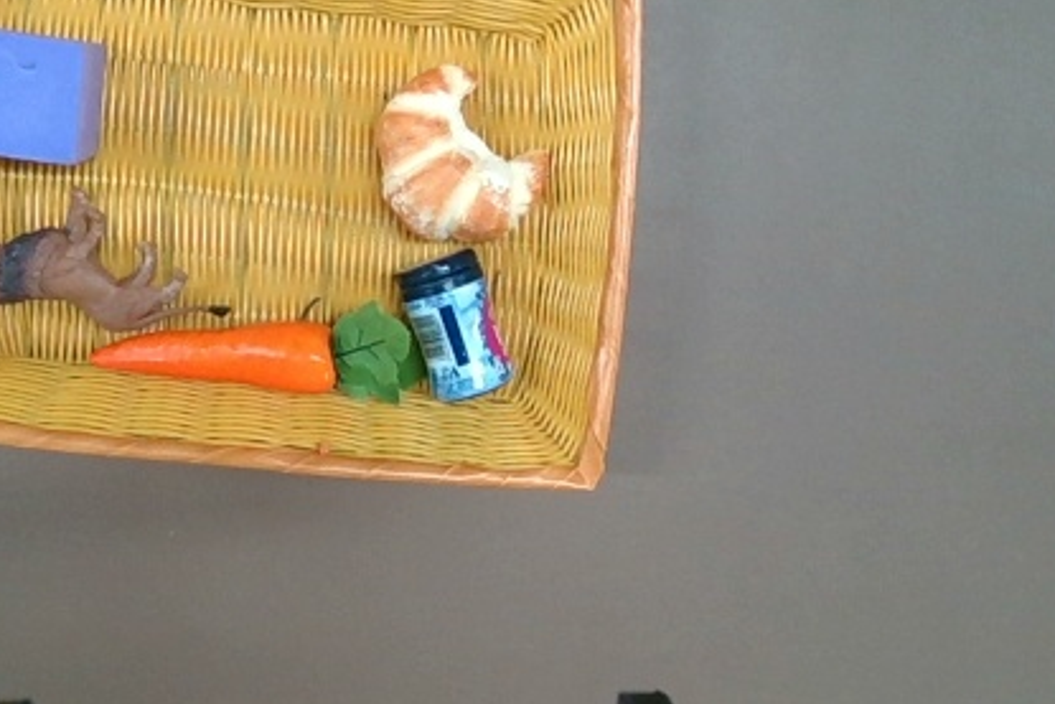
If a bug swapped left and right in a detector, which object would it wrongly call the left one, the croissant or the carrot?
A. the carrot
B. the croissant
B
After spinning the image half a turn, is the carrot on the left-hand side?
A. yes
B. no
B
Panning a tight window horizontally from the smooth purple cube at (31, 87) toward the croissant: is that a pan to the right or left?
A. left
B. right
B
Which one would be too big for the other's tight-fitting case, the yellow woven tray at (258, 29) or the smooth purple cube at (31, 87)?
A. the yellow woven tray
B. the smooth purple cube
A
